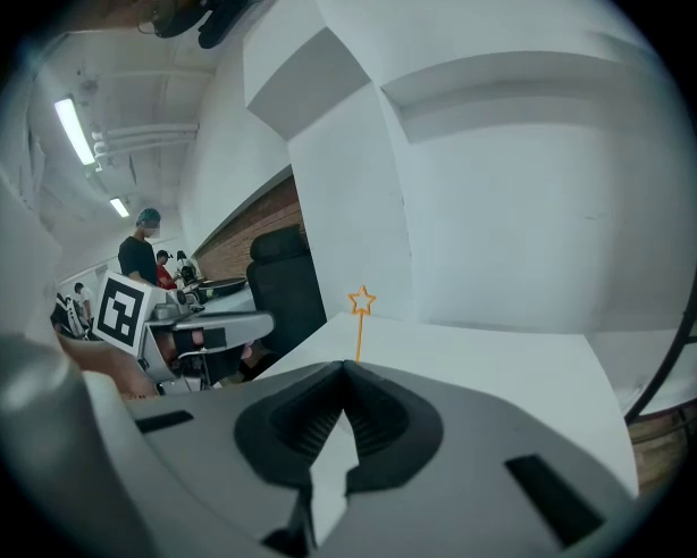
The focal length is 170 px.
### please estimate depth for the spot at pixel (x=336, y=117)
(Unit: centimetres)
About 41.0 cm.

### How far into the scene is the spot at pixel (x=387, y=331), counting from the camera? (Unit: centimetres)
About 49.3 cm.

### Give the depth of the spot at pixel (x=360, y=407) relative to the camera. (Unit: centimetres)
About 8.5 cm.

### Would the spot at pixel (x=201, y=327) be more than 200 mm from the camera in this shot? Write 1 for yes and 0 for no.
0

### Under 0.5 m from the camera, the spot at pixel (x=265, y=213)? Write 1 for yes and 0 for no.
0

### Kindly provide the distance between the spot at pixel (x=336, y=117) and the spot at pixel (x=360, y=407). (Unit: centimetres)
About 65.3 cm.

